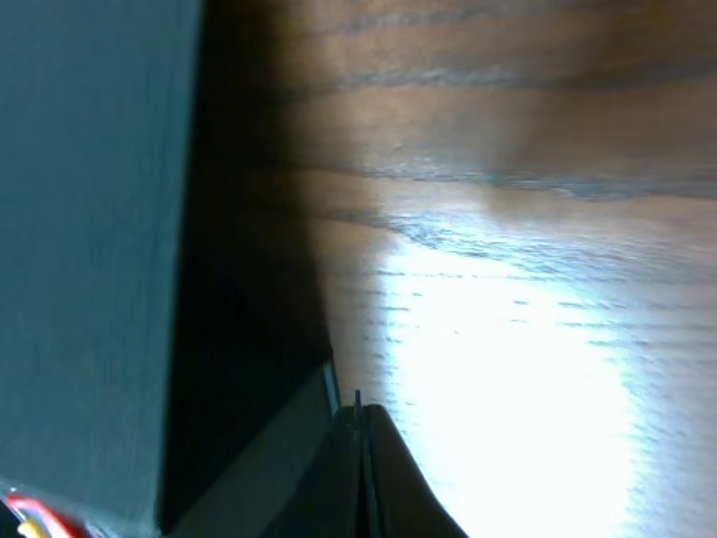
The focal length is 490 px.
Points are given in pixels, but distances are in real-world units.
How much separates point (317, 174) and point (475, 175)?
0.152 ft

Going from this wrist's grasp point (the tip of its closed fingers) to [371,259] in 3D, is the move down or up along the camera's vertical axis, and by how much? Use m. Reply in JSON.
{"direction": "up", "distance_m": 0.037}

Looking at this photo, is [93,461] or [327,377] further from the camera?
[327,377]

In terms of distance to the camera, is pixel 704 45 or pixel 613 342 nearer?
pixel 704 45

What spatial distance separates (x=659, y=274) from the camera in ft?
0.375

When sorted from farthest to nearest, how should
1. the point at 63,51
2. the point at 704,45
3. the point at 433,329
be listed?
1. the point at 433,329
2. the point at 63,51
3. the point at 704,45

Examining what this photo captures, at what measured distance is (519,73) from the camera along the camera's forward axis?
0.111m

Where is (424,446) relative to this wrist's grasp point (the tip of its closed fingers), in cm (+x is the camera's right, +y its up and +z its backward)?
(2.3, -2.6, -7.0)

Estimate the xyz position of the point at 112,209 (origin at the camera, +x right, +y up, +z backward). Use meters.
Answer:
(-0.055, 0.013, -0.107)

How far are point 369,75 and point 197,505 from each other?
0.109 metres

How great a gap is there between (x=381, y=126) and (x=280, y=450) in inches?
3.64

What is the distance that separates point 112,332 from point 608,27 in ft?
0.407

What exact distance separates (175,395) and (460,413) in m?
0.090

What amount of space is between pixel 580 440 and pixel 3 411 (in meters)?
0.154

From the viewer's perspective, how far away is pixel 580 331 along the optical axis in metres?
0.128

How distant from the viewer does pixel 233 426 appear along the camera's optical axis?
0.400 ft

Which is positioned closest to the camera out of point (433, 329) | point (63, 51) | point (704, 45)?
point (704, 45)

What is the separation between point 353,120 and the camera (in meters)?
0.132

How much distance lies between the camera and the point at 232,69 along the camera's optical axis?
141mm

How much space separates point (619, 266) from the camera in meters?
0.118

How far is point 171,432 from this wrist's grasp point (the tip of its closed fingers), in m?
0.040

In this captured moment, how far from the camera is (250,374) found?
5.87 inches

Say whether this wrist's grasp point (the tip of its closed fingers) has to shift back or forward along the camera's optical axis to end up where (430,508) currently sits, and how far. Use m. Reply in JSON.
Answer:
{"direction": "back", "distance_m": 0.038}

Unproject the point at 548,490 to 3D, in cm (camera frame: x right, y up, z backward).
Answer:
(6.0, -7.0, -15.1)

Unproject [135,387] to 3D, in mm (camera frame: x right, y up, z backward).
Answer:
(-47, -25, -102)

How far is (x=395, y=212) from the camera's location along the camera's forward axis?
0.450 feet

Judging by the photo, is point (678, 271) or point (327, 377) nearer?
point (678, 271)
